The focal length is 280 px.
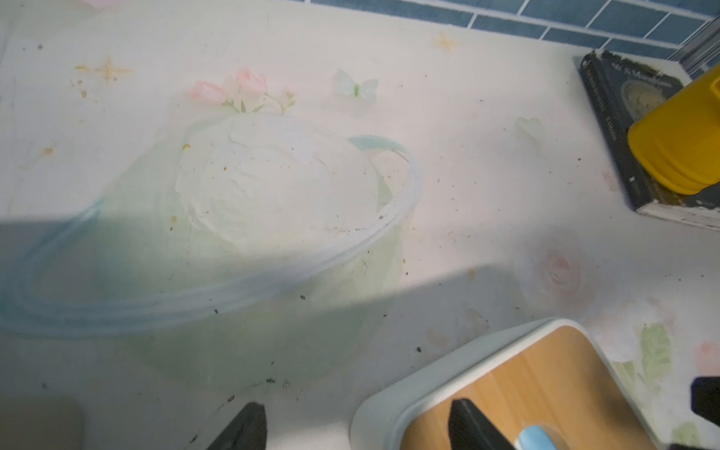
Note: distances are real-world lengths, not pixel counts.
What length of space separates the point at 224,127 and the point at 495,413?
23.9 cm

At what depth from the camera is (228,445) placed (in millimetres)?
68

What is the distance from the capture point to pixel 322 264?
0.188m

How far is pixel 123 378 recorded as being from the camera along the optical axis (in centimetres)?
13.7

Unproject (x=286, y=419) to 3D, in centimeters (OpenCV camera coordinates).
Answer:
(-3.9, 9.8, 14.4)

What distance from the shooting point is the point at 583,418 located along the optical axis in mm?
119

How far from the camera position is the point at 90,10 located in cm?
23.7

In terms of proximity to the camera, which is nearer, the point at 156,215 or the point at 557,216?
the point at 156,215

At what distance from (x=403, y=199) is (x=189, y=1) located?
260mm

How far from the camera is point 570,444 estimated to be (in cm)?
11.3

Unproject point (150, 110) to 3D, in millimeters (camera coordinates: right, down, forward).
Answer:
(-153, -78, 210)

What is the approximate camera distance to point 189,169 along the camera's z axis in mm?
196

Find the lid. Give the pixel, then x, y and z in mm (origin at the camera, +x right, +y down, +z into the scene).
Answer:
[531,389], at (76, 68, 120)

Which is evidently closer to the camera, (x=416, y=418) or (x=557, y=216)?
(x=416, y=418)

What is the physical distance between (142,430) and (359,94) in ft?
0.886

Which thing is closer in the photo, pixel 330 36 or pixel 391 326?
pixel 391 326

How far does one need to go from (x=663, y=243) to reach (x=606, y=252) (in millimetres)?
82

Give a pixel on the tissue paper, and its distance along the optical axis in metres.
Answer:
(501, 378), 0.120 metres

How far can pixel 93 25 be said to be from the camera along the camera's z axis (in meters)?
0.232
